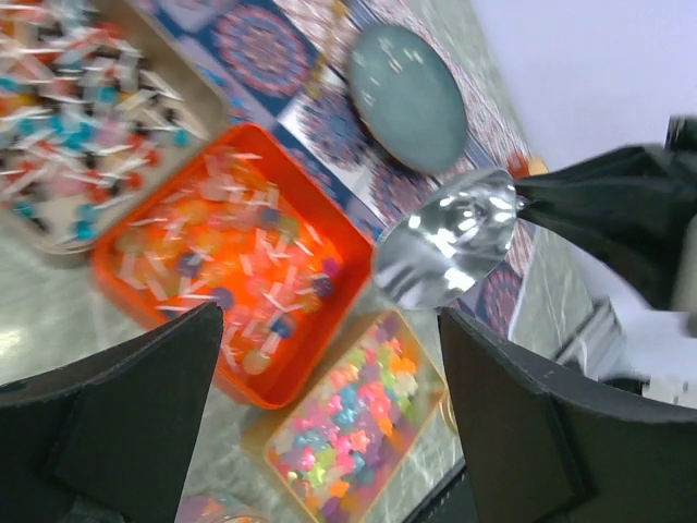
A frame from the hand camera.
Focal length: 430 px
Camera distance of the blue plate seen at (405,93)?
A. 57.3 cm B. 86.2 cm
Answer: A. 57.3 cm
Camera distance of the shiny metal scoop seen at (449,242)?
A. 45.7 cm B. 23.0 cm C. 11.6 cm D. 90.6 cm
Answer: B. 23.0 cm
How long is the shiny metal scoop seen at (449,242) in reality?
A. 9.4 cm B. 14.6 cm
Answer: A. 9.4 cm
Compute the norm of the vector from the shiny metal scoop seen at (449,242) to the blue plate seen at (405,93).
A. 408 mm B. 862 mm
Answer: A. 408 mm
